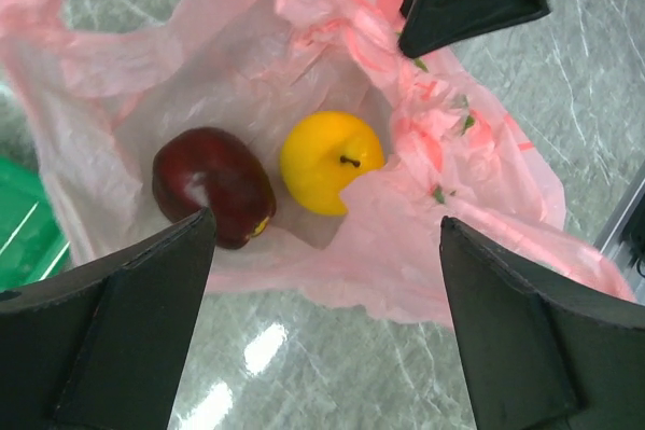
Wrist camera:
Query: Seen from the camera, does reaching the yellow fruit located at (330, 163) from its left put the hand between the dark red apple located at (212, 184) and the yellow fruit located at (330, 163)?
Result: yes
Query: Wiping the photo from its right edge toward its left edge, which gets reached sooner, the yellow fruit located at (330, 163) or the dark red apple located at (212, 184)?
Result: the yellow fruit
